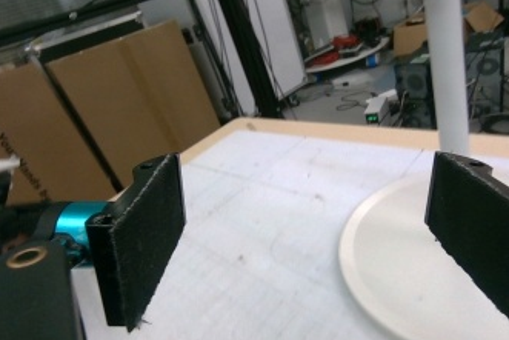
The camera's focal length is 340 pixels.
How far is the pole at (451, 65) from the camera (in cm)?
21.6
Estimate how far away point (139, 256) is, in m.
0.073
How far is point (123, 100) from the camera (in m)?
1.964
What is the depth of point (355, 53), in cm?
282.8
